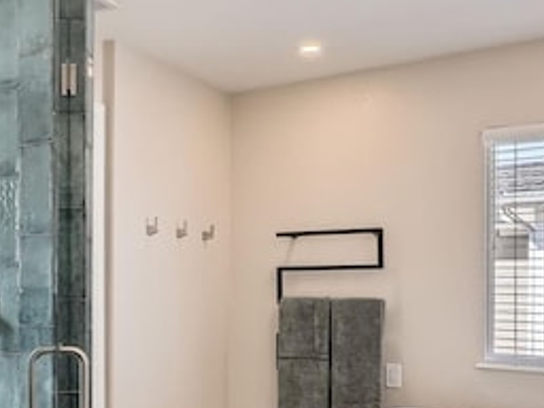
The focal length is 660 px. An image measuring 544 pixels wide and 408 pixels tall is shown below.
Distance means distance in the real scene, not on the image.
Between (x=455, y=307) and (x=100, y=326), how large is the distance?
6.00 feet

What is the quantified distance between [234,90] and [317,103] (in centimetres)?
53

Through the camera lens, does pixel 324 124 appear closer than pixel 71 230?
No

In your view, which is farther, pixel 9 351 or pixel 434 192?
pixel 434 192

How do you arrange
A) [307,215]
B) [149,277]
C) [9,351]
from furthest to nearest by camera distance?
[307,215]
[149,277]
[9,351]

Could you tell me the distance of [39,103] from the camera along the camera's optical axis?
210cm

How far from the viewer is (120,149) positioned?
3213 mm

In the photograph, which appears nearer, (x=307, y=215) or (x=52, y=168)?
(x=52, y=168)

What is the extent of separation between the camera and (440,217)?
145 inches

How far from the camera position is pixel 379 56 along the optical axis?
370 cm

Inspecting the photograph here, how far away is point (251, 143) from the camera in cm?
417

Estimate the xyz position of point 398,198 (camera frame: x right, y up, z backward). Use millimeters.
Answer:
(651, 13, -3782)

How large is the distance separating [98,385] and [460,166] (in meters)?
2.15

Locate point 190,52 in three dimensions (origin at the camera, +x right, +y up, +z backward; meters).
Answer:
(-0.44, 0.77, -3.47)

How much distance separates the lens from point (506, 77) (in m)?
3.63

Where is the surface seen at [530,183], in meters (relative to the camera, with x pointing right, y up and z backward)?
(1.23, 0.08, -3.57)

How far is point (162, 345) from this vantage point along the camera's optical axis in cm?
345

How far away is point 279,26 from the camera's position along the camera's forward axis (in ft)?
10.5

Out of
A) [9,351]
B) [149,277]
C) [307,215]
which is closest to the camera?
[9,351]

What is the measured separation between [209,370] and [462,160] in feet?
5.90

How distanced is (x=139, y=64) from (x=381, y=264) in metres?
1.68

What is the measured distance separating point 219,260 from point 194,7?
1.63 meters

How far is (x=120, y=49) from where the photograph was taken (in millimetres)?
3283
